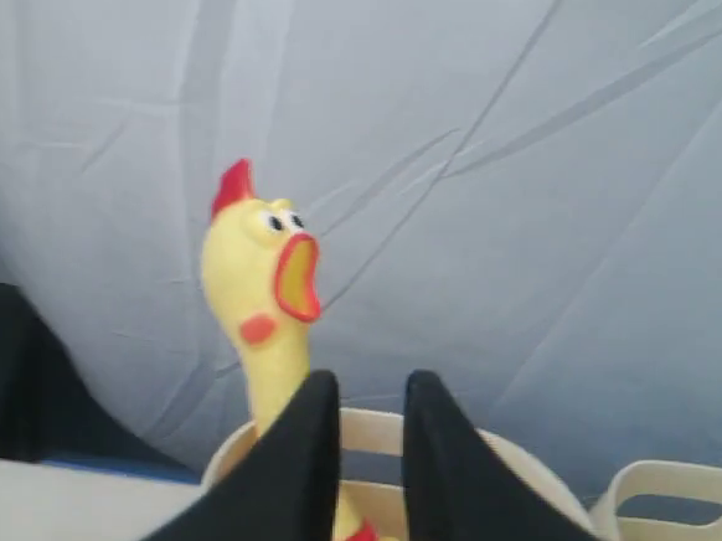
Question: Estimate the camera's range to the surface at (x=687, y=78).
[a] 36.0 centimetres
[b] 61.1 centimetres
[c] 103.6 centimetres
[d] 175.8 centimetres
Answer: a

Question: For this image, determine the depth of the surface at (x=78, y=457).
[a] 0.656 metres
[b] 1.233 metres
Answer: a

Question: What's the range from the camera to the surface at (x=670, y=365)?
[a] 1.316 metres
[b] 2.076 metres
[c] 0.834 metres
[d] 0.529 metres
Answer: d

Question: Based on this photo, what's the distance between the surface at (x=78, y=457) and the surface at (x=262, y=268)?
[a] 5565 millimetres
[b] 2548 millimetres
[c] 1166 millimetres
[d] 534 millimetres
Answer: d

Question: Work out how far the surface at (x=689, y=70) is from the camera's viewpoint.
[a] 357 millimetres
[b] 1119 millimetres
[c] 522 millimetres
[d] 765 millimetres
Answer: a

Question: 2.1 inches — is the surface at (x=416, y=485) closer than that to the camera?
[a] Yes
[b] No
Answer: b

